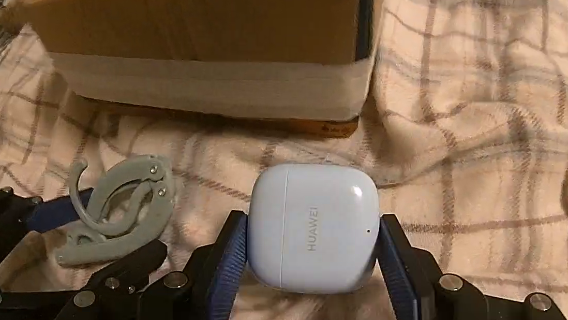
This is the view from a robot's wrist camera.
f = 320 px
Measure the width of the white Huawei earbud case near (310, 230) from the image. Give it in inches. 1.9 inches
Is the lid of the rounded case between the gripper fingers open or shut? Shut
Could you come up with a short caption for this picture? Gripper around a Huawei case on plaid fabric
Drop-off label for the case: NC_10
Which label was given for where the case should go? NC_10
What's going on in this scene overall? A pale, rounded Huawei case sits between two blue-padded gripper fingers on a beige plaid cloth. A grey-green hooked plastic piece lies to the left, and a brown and white box stands behind them.
